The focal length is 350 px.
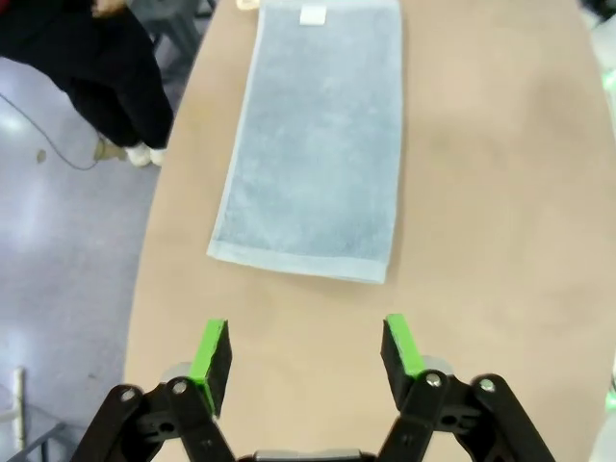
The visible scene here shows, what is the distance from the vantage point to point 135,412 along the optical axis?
0.275 ft

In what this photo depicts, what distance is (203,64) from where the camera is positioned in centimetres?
39.1

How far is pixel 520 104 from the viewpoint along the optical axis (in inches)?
14.16

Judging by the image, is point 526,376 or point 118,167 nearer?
point 526,376

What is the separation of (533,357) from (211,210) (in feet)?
1.278

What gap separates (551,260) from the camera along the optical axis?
32.9 centimetres

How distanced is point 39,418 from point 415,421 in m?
1.932

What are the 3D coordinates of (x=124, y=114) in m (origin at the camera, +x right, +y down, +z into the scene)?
(-0.619, -0.420, 1.030)

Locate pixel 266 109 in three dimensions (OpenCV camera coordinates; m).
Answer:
(-0.045, -0.143, 0.373)

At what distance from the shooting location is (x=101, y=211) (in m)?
1.313

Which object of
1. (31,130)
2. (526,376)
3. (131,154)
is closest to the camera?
(526,376)

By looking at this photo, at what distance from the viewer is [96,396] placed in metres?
1.190

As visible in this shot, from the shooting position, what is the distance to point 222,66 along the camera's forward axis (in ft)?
1.273

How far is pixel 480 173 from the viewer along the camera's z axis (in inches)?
13.74

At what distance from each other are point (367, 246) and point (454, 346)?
0.137 metres

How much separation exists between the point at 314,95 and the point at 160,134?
924 millimetres

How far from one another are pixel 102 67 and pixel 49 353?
127.7 centimetres

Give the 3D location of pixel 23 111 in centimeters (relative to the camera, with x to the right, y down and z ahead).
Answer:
(-164.2, -73.2, 145.2)

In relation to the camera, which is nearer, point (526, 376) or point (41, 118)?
point (526, 376)

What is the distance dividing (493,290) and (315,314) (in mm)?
189

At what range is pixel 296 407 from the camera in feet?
1.053

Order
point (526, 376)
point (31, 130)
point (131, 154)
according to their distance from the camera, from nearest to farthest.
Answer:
point (526, 376)
point (131, 154)
point (31, 130)

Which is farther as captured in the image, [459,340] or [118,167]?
[118,167]
